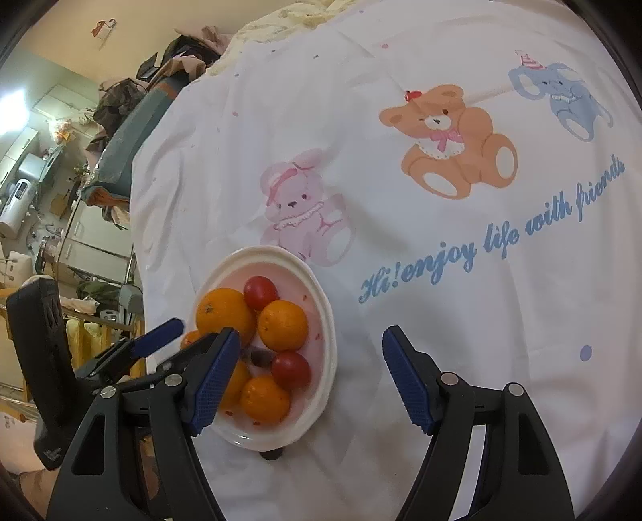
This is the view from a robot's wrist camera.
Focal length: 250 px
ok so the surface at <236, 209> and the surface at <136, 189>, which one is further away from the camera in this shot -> surface at <136, 189>
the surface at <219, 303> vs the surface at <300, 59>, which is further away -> surface at <300, 59>
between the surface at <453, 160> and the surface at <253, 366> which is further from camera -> surface at <253, 366>
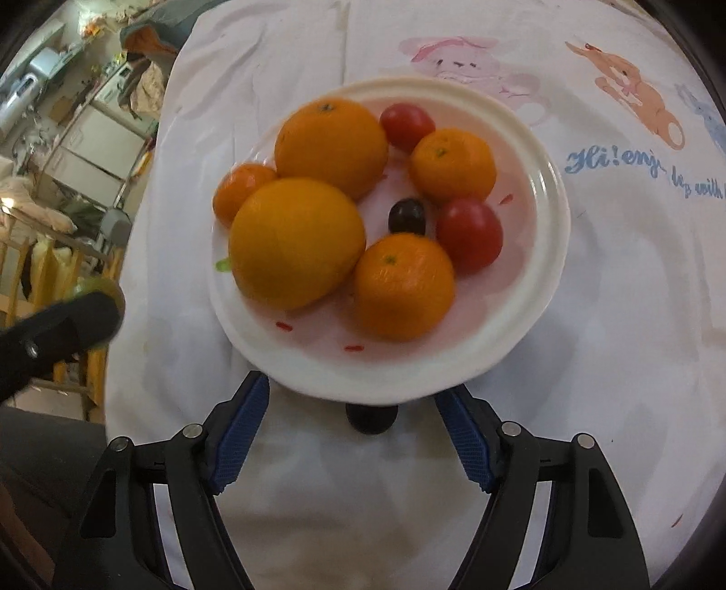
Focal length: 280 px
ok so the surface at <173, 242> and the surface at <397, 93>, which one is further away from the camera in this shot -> surface at <173, 242>
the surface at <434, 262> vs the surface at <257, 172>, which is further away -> surface at <257, 172>
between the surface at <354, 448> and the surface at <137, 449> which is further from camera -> surface at <354, 448>
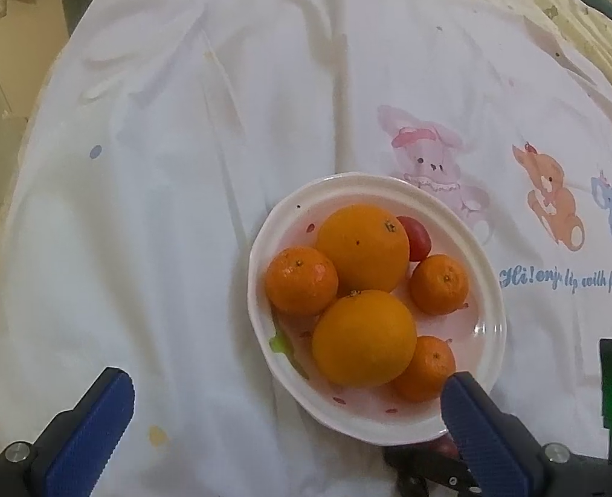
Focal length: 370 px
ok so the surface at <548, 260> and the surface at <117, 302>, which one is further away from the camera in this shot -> surface at <548, 260>
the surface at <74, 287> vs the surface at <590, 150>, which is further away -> surface at <590, 150>
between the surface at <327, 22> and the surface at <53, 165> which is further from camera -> surface at <327, 22>
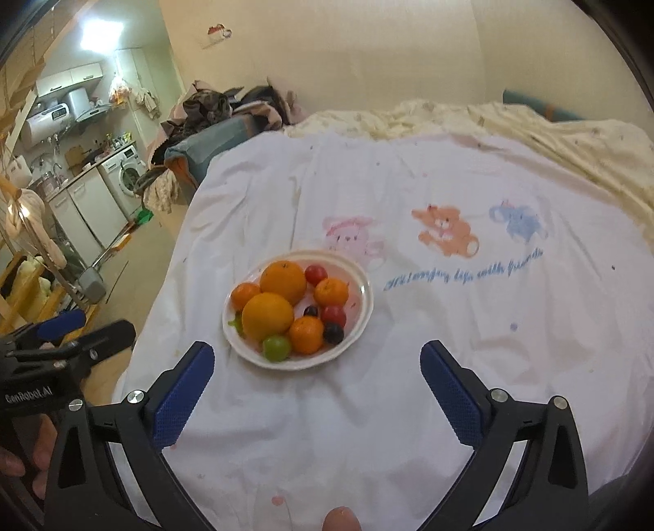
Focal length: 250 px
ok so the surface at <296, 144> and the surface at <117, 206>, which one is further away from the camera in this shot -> surface at <117, 206>
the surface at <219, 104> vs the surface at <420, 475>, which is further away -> surface at <219, 104>
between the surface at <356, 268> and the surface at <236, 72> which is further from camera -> surface at <236, 72>
